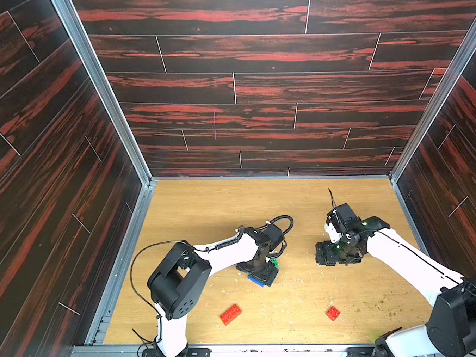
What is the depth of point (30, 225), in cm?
63.2
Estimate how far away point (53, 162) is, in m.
0.70
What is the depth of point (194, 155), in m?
1.15
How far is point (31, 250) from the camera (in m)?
0.63
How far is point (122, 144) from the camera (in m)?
1.07
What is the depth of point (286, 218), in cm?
81.1
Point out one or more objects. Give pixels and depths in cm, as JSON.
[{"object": "red lego brick", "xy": [232, 313], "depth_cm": 82.9}, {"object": "red small lego brick", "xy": [333, 313], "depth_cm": 82.6}]
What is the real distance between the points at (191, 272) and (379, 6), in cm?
86.0
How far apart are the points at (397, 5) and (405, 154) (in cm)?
58.7
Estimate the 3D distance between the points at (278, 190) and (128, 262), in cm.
68.0
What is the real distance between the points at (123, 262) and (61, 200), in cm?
35.7
